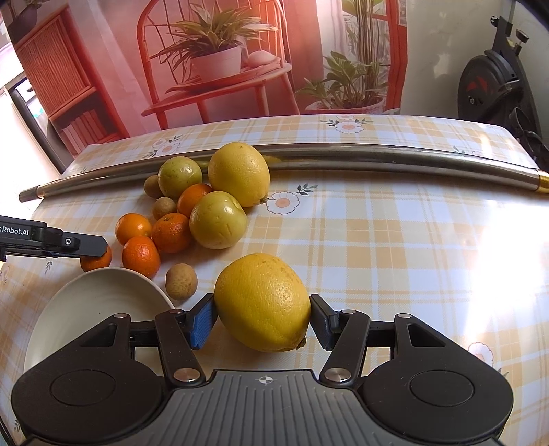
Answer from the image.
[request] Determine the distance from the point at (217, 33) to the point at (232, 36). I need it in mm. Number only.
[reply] 43
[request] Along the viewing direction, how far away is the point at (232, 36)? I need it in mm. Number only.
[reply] 524
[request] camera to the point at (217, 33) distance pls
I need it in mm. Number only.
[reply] 506
